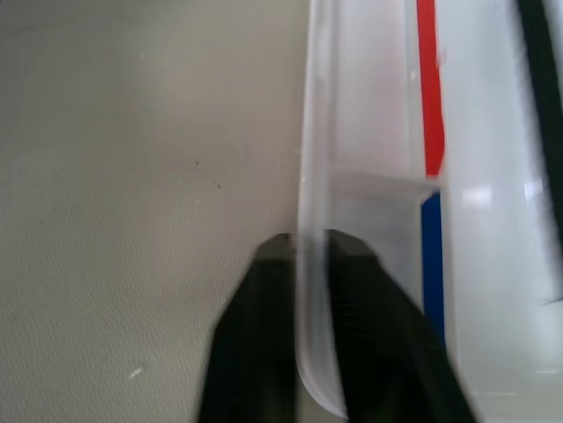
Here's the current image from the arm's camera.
Query: Depth to point (35, 209), please.
A. 2.3 inches
B. 4.0 inches
Result: B
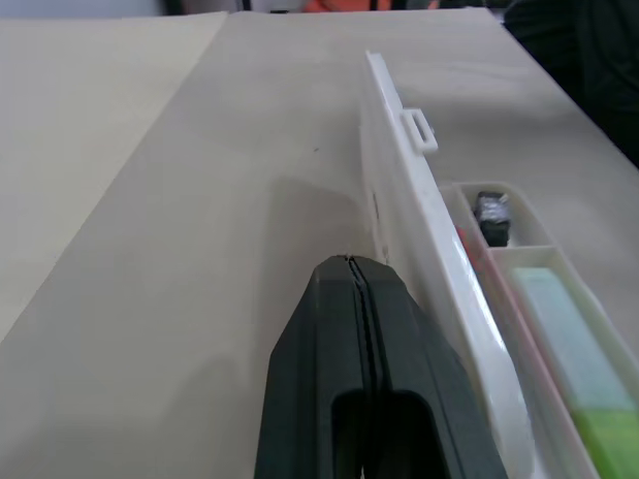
Query: Depth to point (414, 199), please.
A. 8.4 inches
B. 2.4 inches
C. 4.4 inches
Result: C
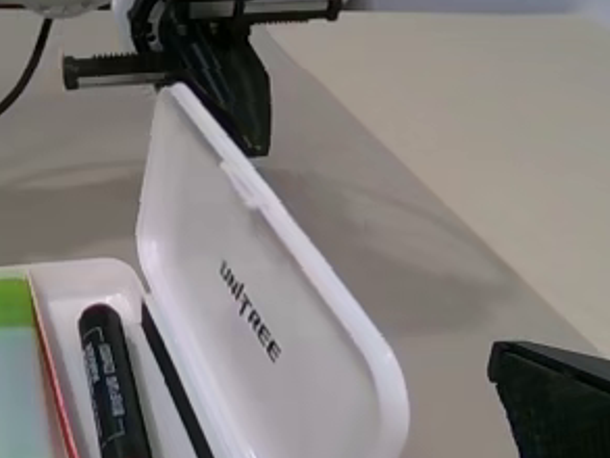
Query: Depth to point (109, 232), please.
A. 17.5 inches
B. 10.5 inches
C. 6.3 inches
Result: A
